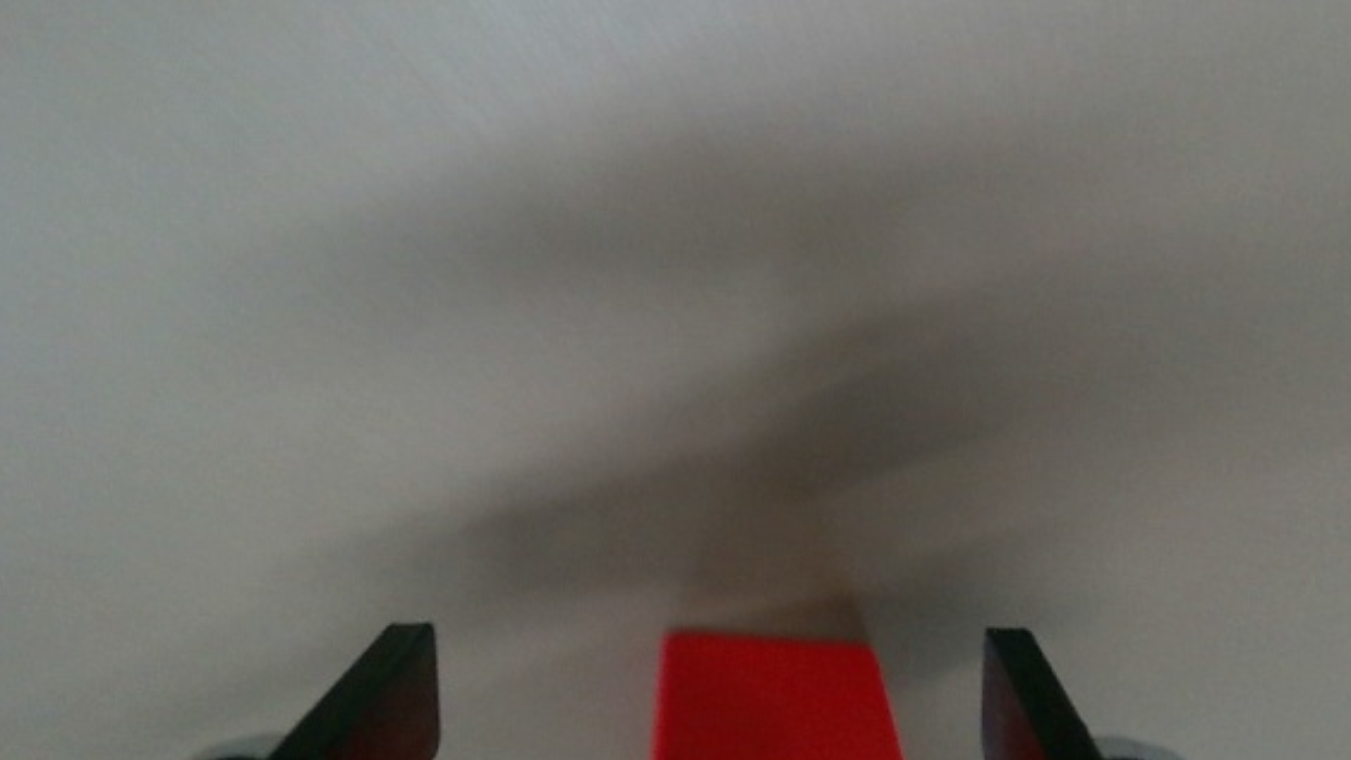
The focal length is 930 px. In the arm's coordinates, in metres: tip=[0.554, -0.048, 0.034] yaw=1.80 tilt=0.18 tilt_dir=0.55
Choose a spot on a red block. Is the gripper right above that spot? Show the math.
Red block: pixel (777, 756)
Where the gripper would land: (713, 543)
Error right in the picture ≈ 0.011 m
Error up in the picture ≈ -0.020 m
Picture right, in the arm's axes = (cos(yaw), sin(yaw)) = (cos(1.80), sin(1.80)) = (-0.227, 0.974)
Picture up, in the arm's axes = (-sin(yaw), cos(yaw)) = (-0.974, -0.227)
Move = error right · picture right + error up · picture up = 0.011 · (-0.227, 0.974) + (-0.020) · (-0.974, -0.227) = (0.017, 0.015) m
Target = tip + move = (0.554, -0.048) + (0.017, 0.015) = (0.571, -0.033) m
Length of the move = √(0.017² + 0.015²) = 0.023 m
Lined up (within 0.02 m)? 0.023 ≥ 0.02, so no
